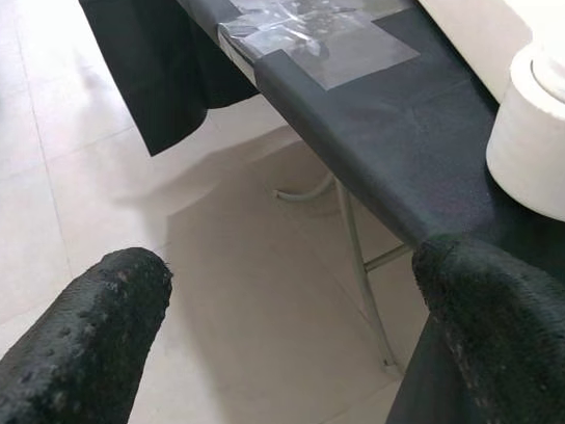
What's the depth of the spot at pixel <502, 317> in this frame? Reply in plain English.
Depth: 0.073m.
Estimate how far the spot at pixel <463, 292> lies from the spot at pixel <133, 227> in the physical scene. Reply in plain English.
About 1.085m, straight-line.
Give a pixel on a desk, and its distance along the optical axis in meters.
<367, 88>, 0.301m
